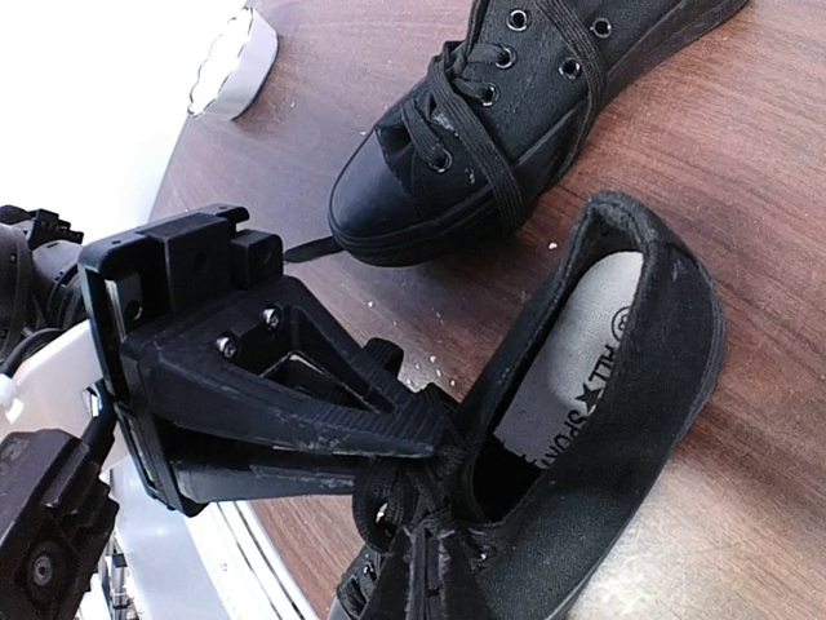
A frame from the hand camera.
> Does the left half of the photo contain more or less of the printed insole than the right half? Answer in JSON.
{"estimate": "less"}
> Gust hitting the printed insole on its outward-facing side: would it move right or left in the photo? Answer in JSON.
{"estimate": "left"}
